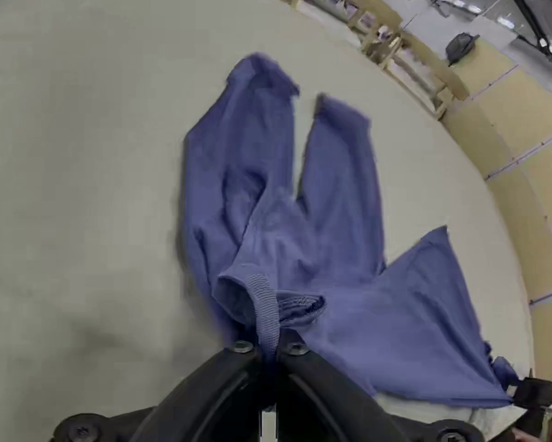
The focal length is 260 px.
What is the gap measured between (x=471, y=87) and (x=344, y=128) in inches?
107.83

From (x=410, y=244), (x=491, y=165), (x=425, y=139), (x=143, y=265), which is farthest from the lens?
(x=491, y=165)

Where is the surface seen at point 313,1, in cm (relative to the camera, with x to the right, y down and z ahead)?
(26.4, -152.6, 136.8)

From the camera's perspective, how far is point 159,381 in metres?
0.14

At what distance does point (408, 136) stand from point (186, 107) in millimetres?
540

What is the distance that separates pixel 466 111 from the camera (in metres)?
1.93

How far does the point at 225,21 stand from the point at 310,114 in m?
0.26

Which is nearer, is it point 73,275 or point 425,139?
point 73,275

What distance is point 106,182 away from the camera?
0.564ft

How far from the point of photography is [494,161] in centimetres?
151.0

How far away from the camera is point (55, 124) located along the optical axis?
0.16 metres

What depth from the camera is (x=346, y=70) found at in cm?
57.2

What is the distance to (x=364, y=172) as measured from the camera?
34.5 cm

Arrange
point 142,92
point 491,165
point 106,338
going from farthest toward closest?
point 491,165
point 142,92
point 106,338

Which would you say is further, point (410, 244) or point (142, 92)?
point (410, 244)

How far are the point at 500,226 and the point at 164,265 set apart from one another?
1.34 meters

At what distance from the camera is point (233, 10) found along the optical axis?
1.413 ft

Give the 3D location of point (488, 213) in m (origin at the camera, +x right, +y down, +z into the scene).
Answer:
(0.874, -0.029, 0.835)

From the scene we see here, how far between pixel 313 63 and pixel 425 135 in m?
0.45

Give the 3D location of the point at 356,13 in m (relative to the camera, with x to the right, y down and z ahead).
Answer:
(0.489, -1.247, 1.183)

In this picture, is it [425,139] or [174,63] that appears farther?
[425,139]

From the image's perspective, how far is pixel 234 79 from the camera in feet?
0.96

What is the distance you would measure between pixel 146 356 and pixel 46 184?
0.476 ft
